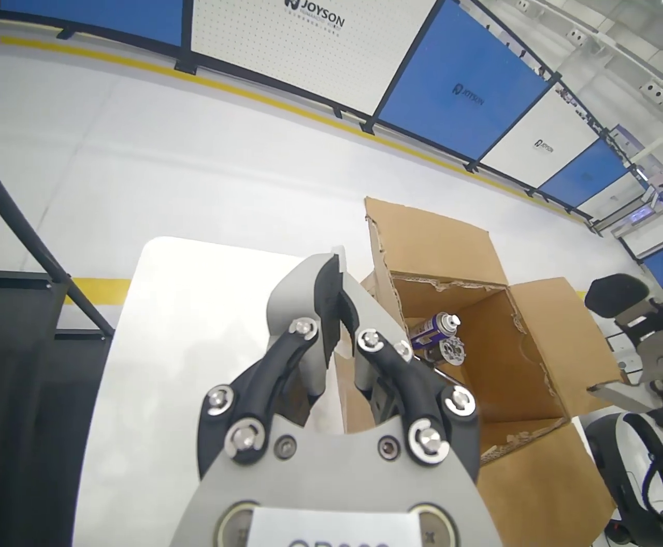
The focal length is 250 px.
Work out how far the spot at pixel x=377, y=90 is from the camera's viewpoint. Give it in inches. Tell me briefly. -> Depth: 77.6 inches.
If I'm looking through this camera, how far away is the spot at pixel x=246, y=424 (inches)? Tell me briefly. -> 2.5 inches from the camera.
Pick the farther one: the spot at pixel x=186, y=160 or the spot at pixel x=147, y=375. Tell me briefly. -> My answer is the spot at pixel x=186, y=160.
